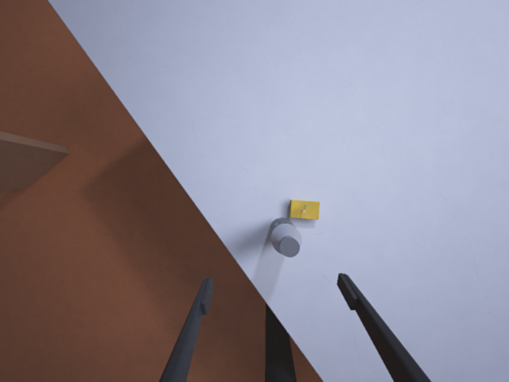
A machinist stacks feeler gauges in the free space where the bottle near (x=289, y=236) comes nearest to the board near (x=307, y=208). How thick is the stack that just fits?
0.7 cm
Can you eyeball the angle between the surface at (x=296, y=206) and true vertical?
90°
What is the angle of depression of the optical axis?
86°
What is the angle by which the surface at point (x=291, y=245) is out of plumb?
90°
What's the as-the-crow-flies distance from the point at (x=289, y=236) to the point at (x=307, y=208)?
14.4 cm
